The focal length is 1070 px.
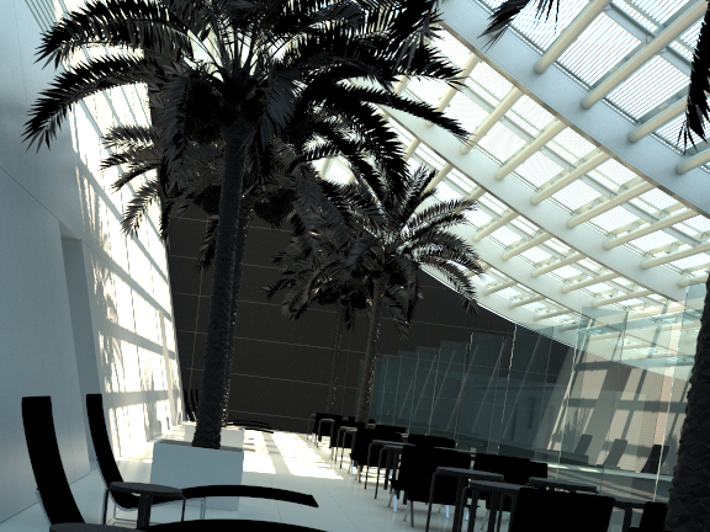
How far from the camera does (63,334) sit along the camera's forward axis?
13164 millimetres

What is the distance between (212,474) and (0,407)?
2.96 m

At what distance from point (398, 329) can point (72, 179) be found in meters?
18.9

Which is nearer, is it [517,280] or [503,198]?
[503,198]

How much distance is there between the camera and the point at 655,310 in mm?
11327

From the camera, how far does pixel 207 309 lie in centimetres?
3673

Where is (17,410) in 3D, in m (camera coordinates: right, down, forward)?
(-3.16, 1.31, 9.89)

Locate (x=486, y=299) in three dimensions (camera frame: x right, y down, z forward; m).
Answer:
(4.38, 1.18, 37.19)

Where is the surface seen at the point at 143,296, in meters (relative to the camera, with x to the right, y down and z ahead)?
(-4.96, 0.67, 25.50)

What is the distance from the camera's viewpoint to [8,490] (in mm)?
8988

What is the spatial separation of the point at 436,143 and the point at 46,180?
12.9m

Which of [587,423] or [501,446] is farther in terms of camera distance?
[501,446]

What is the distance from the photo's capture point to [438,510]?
14440mm

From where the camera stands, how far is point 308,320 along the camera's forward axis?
3705 cm

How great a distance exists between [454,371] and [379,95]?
8865 millimetres

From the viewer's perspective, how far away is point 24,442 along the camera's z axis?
32.6ft

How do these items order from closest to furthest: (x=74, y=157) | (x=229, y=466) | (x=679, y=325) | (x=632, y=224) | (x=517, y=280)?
(x=679, y=325) → (x=229, y=466) → (x=74, y=157) → (x=632, y=224) → (x=517, y=280)

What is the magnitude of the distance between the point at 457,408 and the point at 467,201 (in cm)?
661

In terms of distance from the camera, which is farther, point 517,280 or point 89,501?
point 517,280

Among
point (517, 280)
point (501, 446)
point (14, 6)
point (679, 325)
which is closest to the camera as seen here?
point (679, 325)

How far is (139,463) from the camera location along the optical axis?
16.2 metres

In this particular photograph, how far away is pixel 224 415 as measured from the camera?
1788 cm

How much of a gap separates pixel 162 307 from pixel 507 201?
36.6ft
